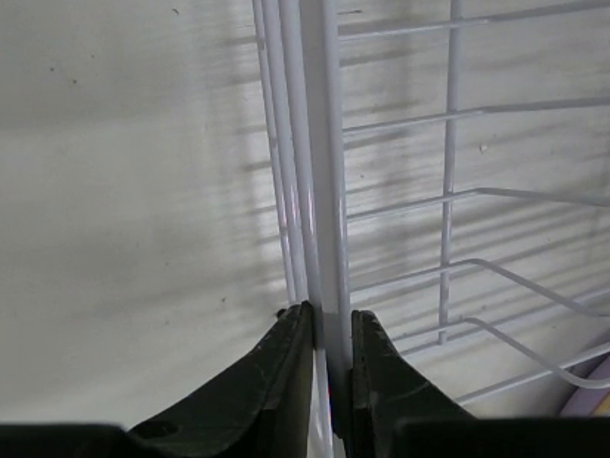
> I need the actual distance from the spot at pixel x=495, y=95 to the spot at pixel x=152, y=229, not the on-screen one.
About 14.1 centimeters
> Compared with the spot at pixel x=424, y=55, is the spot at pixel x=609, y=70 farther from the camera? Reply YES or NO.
YES
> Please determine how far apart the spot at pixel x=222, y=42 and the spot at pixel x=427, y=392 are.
About 13.6 centimeters
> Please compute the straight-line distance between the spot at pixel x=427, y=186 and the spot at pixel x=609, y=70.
About 9.5 centimeters
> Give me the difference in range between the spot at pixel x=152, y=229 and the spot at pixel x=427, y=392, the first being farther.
About 11.8 centimeters
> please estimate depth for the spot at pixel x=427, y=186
About 23.6 centimeters
